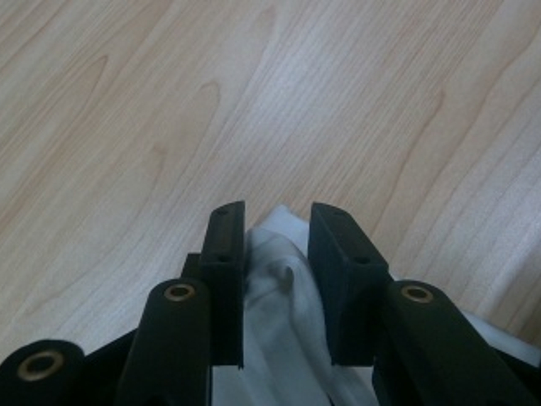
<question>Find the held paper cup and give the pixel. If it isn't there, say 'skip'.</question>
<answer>skip</answer>
<question>Give the pixel coordinates of the cloth. If it isn't there, say 'skip'.</question>
<answer>x=281, y=286</answer>
